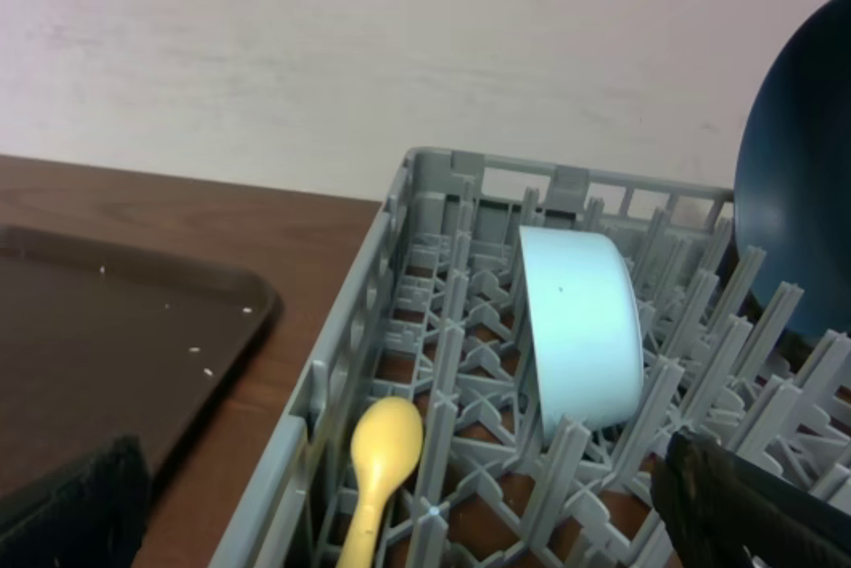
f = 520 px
I need the offset from my fingertips to the large dark blue bowl at (826, 155) along my own left/right, up/down and forward/back axes. Give it in mm. right by 294 millimeters, up by 6 millimeters, forward by 290 millimeters
How far forward along the tool axis does the brown diamond-textured serving tray at (68, 340) sit relative to the gripper's fingertips, in mm? 234 millimeters
does the tool need to go right to center on the brown diamond-textured serving tray at (68, 340)
Answer yes or no. no
